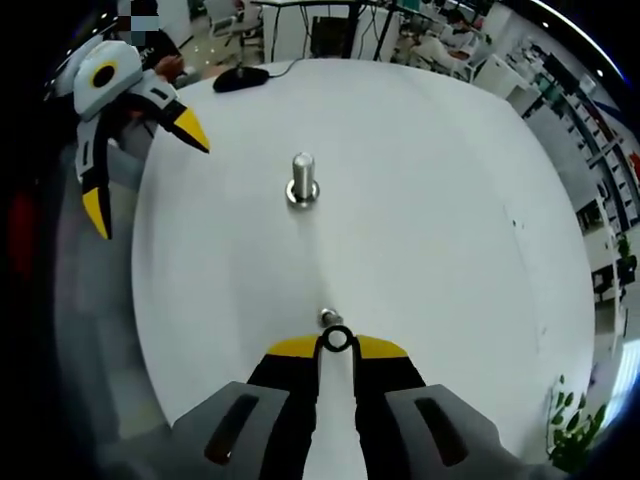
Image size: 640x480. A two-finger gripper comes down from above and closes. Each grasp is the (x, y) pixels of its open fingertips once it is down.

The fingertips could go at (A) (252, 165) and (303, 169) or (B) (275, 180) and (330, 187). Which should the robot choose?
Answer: B

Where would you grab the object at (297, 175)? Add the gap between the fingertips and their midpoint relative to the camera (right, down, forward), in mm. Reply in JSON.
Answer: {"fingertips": [[273, 176], [333, 185]], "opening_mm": 60, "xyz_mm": [-24, -62, 198]}

